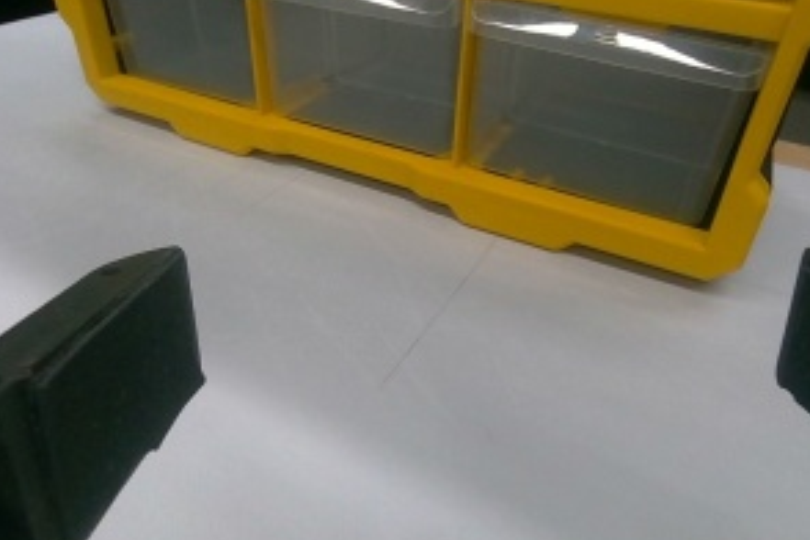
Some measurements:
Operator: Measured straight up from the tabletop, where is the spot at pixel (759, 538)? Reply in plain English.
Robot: Its height is 0.0 in.
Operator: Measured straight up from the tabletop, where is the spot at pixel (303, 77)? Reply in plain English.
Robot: It's 2.0 in up.
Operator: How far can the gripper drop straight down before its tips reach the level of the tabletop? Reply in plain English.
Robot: The tips are 3.6 in up.
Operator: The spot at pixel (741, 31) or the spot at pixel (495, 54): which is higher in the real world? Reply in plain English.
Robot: The spot at pixel (741, 31) is higher.
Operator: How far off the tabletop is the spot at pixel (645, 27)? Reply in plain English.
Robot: Its height is 4.2 in.
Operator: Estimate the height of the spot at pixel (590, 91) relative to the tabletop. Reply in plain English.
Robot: It's 3.0 in up.
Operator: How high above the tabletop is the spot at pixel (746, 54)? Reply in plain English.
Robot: Its height is 4.1 in.
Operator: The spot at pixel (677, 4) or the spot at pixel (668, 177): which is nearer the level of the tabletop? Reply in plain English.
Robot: The spot at pixel (668, 177) is lower.
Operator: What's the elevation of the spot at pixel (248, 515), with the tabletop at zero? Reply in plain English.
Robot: Its height is 0.0 in.
